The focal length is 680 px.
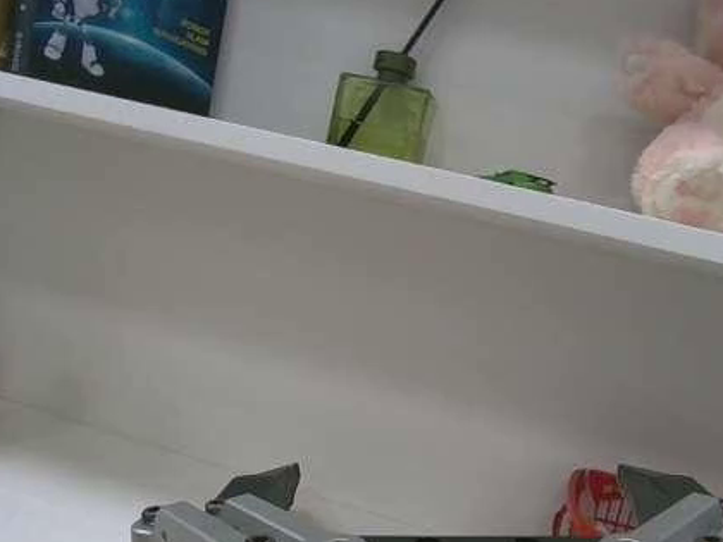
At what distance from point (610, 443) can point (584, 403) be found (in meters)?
0.047

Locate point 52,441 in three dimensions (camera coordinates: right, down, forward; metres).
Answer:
(-0.326, 0.182, 0.731)

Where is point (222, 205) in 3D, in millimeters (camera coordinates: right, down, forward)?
(-146, -68, 745)

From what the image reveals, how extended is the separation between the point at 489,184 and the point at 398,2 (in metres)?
0.345

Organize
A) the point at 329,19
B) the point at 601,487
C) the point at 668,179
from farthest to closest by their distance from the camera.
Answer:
the point at 329,19 > the point at 601,487 > the point at 668,179

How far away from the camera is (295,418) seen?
0.725 metres

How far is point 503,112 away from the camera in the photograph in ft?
2.184

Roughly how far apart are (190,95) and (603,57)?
0.408 meters

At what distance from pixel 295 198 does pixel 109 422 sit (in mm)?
336

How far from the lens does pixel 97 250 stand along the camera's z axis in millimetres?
786

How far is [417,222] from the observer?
27.09 inches

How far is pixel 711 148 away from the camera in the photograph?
0.425 m

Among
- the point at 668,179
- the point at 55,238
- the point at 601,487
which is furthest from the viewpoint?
the point at 55,238

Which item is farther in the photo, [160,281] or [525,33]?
[160,281]

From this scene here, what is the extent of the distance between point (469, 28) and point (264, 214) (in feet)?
0.921

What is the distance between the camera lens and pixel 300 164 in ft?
1.545

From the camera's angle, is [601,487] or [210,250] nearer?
[601,487]

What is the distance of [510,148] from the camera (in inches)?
26.15

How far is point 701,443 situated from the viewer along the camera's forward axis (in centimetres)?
61.6

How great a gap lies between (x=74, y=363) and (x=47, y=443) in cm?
10.3

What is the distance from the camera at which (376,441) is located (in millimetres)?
701

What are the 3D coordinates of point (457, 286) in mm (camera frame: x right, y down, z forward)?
(97, 16, 677)

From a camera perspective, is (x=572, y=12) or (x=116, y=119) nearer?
(x=116, y=119)
